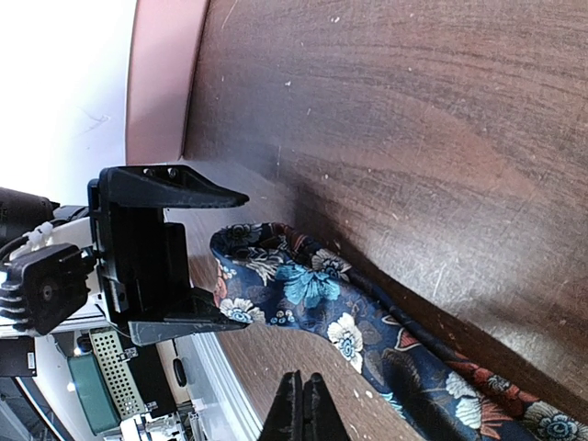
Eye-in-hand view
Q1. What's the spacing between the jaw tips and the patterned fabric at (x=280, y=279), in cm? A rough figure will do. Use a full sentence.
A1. Right now, the patterned fabric at (x=280, y=279) is 4cm from the gripper tips.

